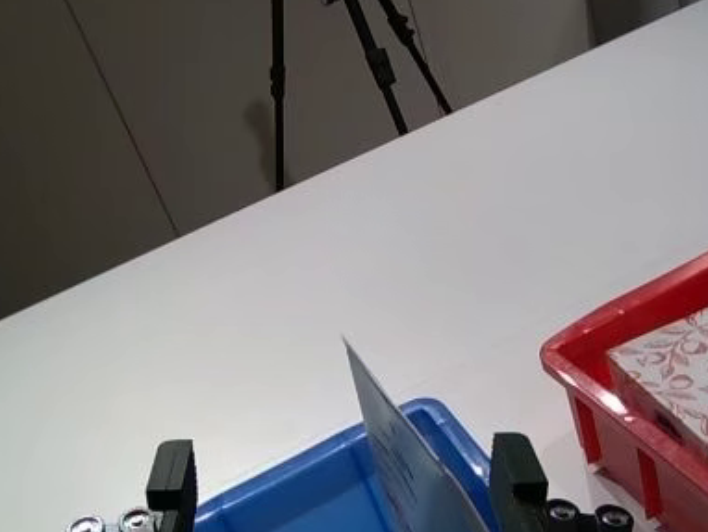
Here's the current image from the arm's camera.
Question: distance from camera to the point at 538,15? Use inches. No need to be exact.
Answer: It's roughly 75 in from the lens.

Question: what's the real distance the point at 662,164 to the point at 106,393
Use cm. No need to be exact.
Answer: Roughly 51 cm in a straight line.

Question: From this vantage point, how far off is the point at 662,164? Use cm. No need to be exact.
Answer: I'd say 63 cm.

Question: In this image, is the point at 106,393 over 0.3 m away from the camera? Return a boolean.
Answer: True

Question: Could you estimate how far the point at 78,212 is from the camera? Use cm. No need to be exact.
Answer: Somewhere near 154 cm.

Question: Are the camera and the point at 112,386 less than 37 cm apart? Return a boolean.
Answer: False

